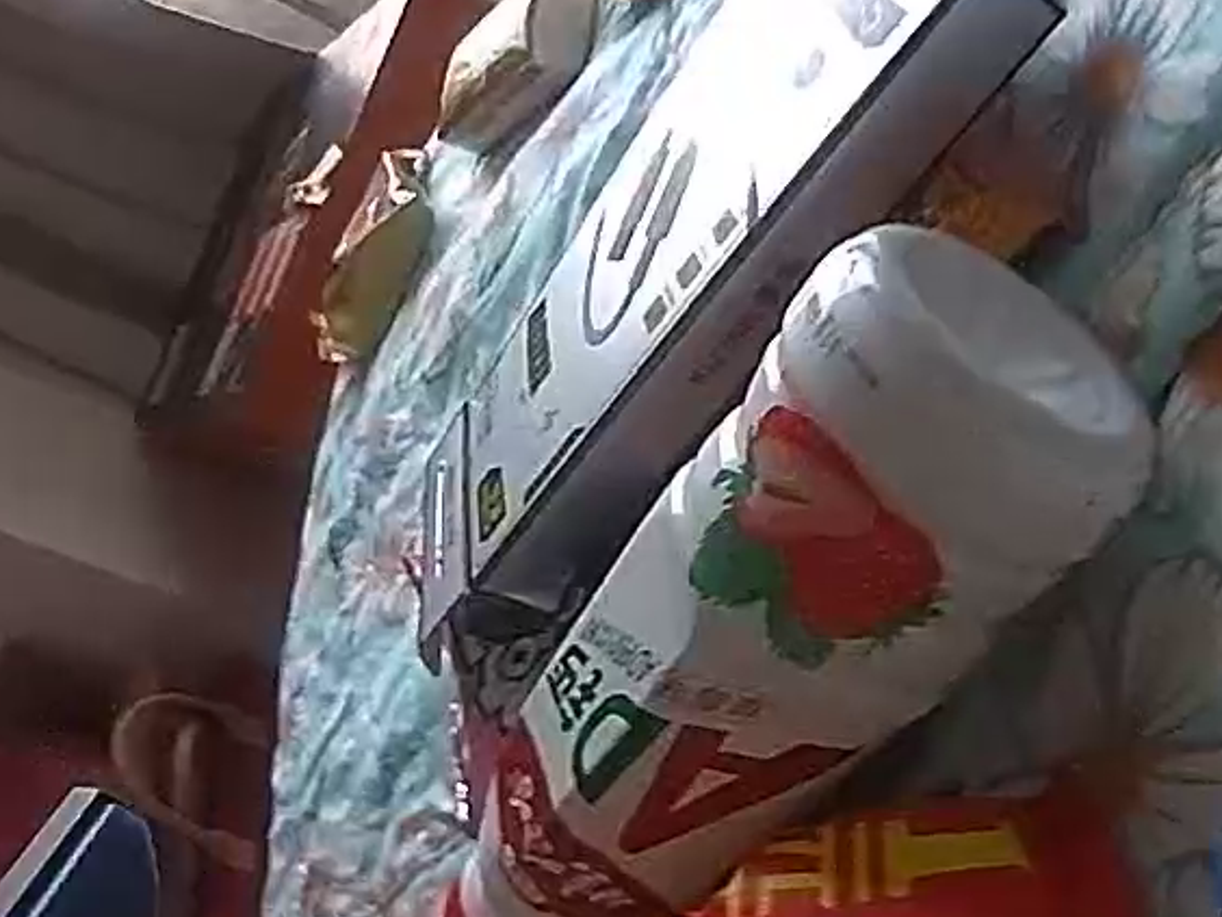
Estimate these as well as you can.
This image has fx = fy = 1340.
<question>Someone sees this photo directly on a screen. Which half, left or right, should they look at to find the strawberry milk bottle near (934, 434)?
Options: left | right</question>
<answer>right</answer>
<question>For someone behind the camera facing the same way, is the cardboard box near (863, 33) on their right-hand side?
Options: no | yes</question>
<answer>yes</answer>
